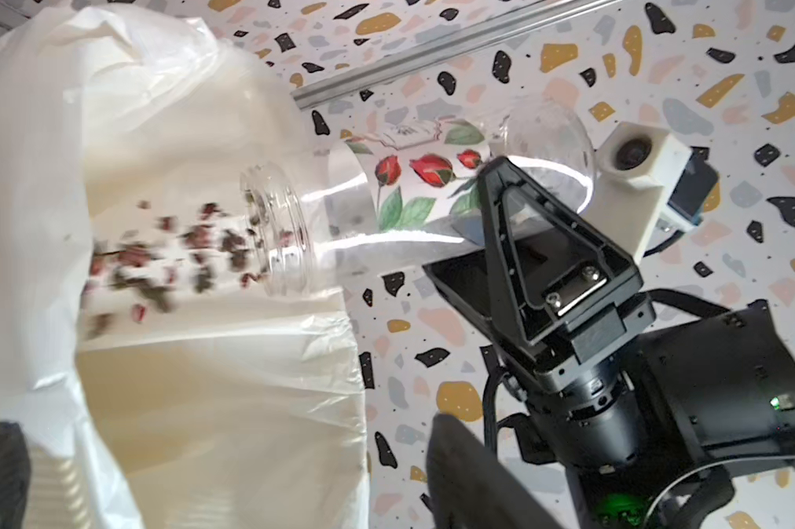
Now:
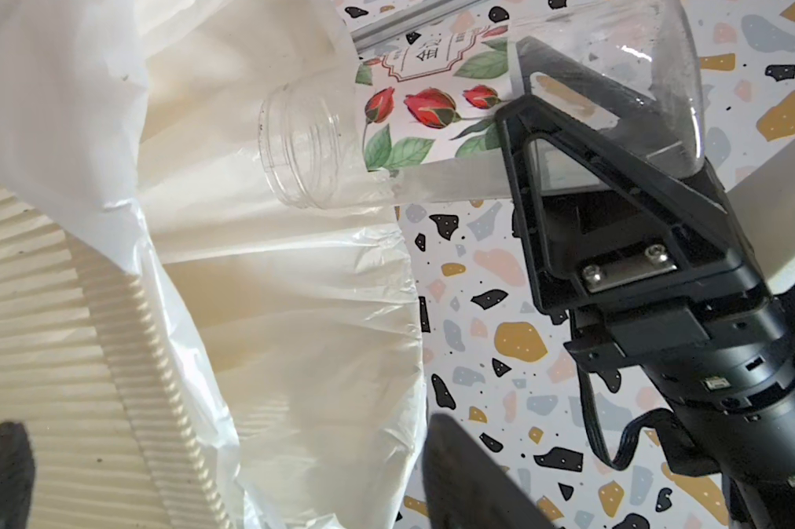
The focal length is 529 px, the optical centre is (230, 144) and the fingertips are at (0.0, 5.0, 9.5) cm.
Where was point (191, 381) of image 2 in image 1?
out of view
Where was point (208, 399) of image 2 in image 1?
out of view
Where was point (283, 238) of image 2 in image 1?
[233, 324]
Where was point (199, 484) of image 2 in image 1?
out of view
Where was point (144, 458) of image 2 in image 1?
out of view
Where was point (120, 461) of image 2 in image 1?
out of view
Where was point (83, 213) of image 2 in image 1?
[11, 393]
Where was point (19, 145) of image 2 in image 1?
out of view
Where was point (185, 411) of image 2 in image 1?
out of view
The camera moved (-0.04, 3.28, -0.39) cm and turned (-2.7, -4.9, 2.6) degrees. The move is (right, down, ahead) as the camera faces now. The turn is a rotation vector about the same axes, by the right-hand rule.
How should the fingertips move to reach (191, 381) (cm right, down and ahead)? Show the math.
In image 1: out of view, so can't triangulate
Estimated depth ≈ 14.5 cm
Right of the camera ≈ -1.1 cm
Down from the camera ≈ 6.1 cm
Offset = (right, down, depth) - fingertips = (-1.1, 6.1, 14.5) - (0.0, 5.0, 9.5) = (-1.1, 1.1, 5.0) cm
Is that point where the fingertips would close? no
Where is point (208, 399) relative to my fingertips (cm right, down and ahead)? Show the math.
In image 1: out of view, so can't triangulate
Estimated depth ≈ 15.0 cm
Right of the camera ≈ -0.6 cm
Down from the camera ≈ 6.8 cm
Offset = (right, down, depth) - fingertips = (-0.6, 6.8, 15.0) - (0.0, 5.0, 9.5) = (-0.6, 1.8, 5.5) cm
Is that point where the fingertips would close? no
